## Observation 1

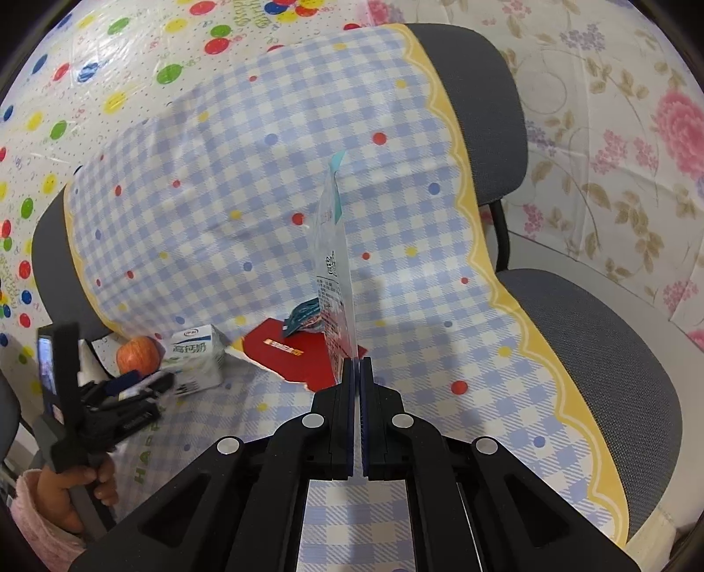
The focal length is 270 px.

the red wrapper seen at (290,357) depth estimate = 272 millimeters
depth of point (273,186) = 272 millimeters
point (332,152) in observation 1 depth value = 263 millimeters
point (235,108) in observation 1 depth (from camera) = 234 millimeters
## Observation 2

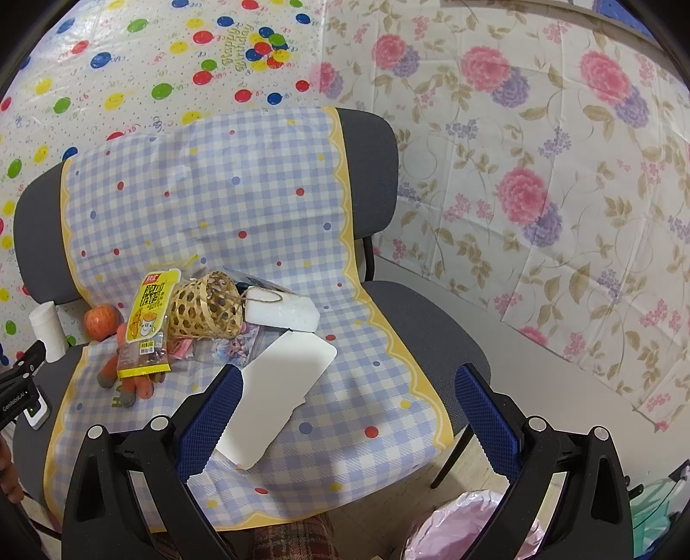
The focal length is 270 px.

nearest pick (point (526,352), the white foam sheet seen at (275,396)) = the white foam sheet seen at (275,396)
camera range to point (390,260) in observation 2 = 726 millimeters
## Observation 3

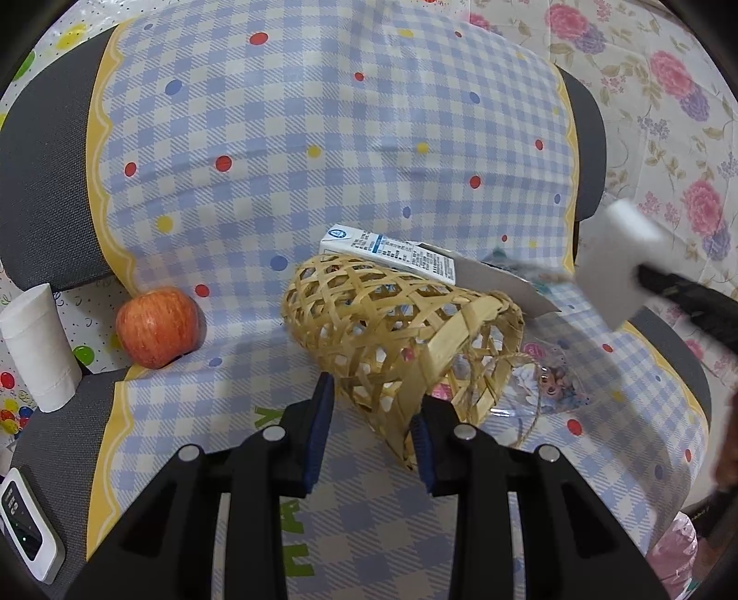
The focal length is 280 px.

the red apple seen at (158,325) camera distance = 181 millimeters
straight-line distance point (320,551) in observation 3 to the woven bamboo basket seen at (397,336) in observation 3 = 114 millimeters
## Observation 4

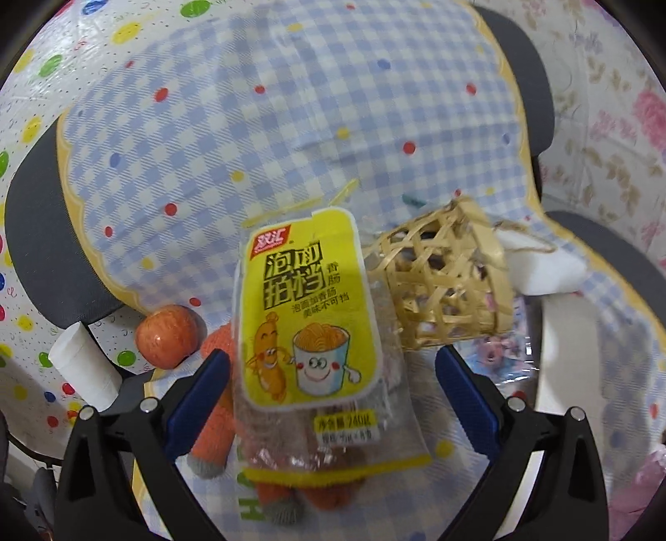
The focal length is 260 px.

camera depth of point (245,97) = 177 millimeters
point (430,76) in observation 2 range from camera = 417 millimeters
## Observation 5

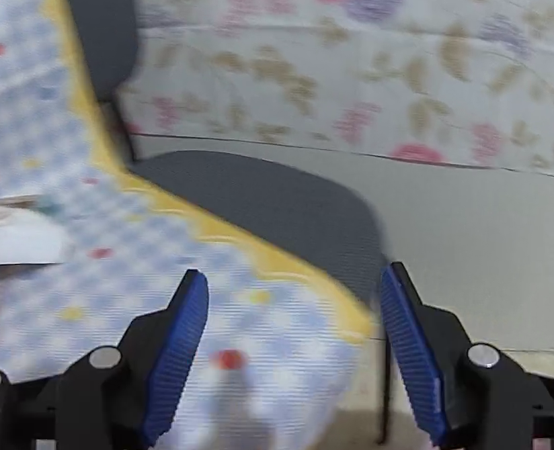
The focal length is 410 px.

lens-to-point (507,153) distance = 526 millimeters
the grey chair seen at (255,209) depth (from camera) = 378 millimeters
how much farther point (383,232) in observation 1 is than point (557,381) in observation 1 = 137 millimeters
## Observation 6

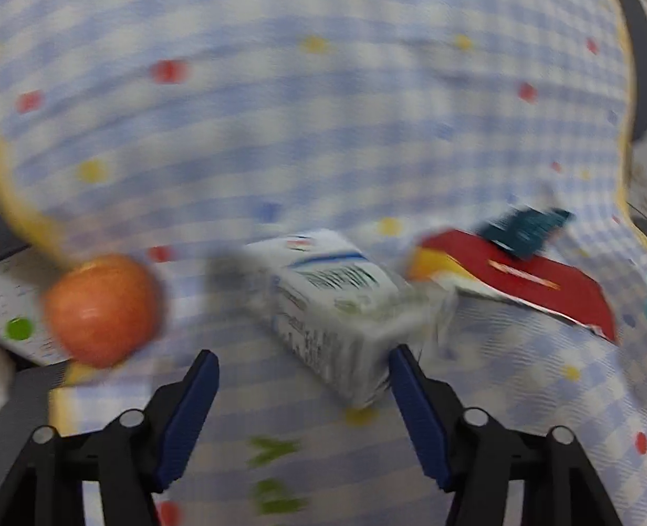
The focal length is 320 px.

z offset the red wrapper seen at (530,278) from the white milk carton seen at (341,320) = 62 millimeters
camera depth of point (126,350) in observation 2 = 259 millimeters
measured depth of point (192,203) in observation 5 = 397 millimeters
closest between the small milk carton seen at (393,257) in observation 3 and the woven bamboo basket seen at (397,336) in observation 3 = the woven bamboo basket
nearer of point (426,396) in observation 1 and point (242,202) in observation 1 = point (426,396) in observation 1
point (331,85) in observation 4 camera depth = 195 millimeters
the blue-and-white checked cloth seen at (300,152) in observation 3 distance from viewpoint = 191 millimeters
